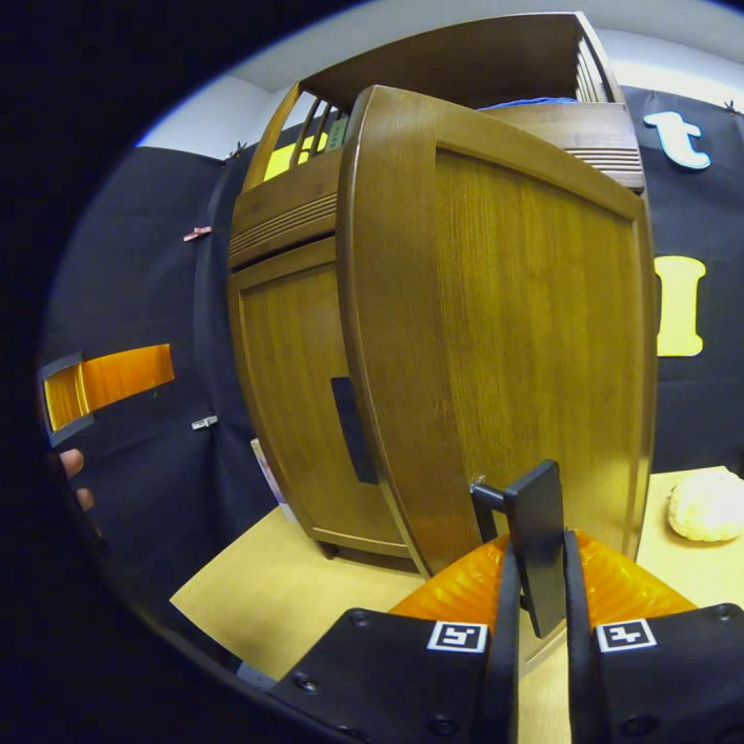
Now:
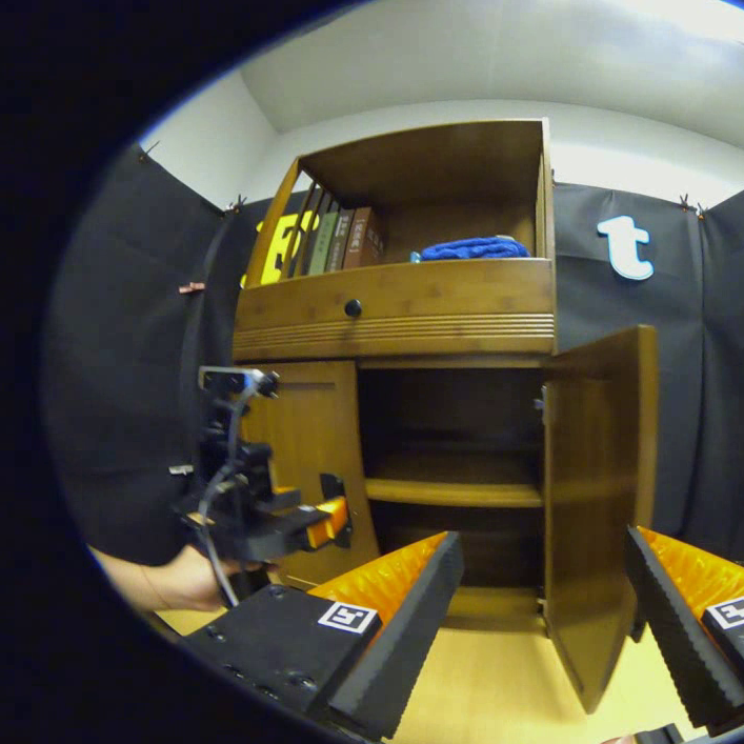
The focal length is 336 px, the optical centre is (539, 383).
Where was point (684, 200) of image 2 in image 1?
[730, 105]
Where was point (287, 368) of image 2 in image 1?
[292, 256]
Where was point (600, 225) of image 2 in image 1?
[646, 117]
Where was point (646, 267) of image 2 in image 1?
[703, 158]
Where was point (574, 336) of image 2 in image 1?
hidden
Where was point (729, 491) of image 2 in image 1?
out of view
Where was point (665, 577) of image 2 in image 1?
on the gripper
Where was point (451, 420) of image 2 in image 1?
hidden
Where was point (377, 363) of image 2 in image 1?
hidden
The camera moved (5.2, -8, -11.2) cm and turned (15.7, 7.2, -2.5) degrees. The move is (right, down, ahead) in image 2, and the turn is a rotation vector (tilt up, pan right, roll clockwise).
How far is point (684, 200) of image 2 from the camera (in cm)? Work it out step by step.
Match in image 1: (730, 105)
Lens distortion: too large to triangulate
Estimated depth ≈ 115.7 cm
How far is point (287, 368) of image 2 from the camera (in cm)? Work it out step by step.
Match in image 1: (292, 256)
Lens distortion: too large to triangulate
Estimated depth ≈ 41.1 cm
